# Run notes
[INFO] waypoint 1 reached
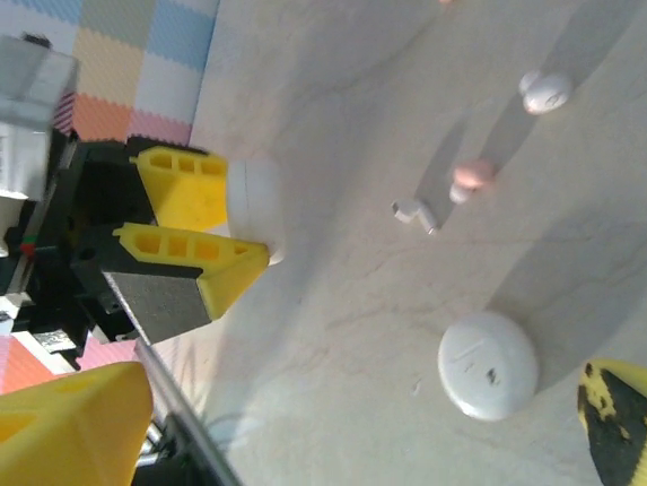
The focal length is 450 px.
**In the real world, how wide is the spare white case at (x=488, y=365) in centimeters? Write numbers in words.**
five centimetres

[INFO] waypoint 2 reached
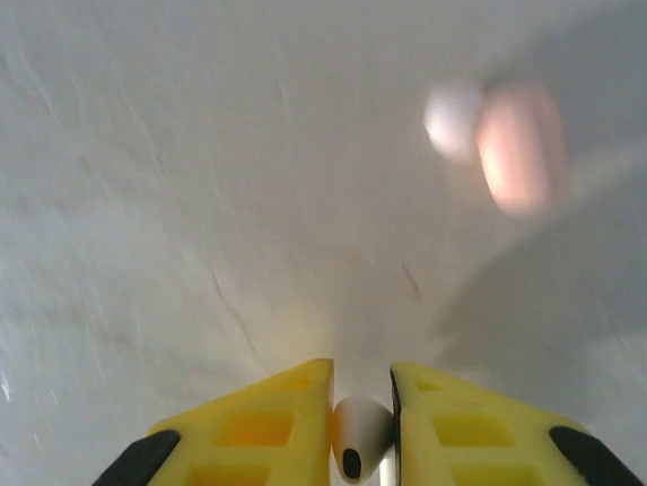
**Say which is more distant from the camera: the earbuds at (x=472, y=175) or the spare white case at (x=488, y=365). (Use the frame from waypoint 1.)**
the earbuds

